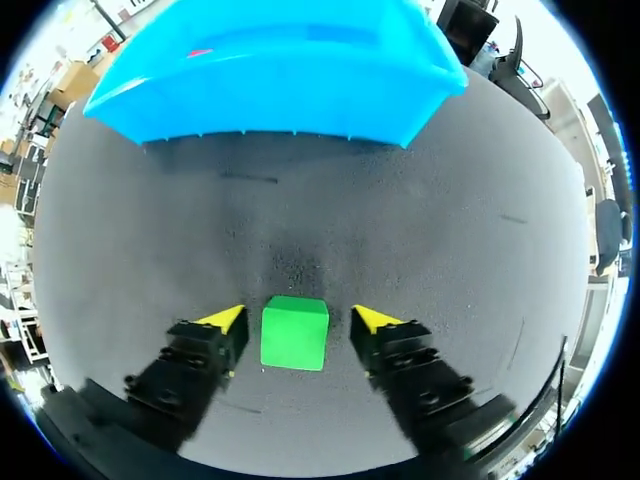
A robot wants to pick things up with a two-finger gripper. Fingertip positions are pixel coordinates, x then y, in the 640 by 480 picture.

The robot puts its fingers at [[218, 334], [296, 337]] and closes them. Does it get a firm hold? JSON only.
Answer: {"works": false, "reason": "finger_hits_object"}

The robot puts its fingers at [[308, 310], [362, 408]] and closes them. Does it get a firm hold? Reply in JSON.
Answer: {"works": false, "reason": "finger_hits_object"}

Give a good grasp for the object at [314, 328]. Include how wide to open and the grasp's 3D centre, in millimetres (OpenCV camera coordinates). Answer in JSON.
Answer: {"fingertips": [[251, 321], [345, 326]], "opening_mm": 50, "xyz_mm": [-5, 48, 103]}

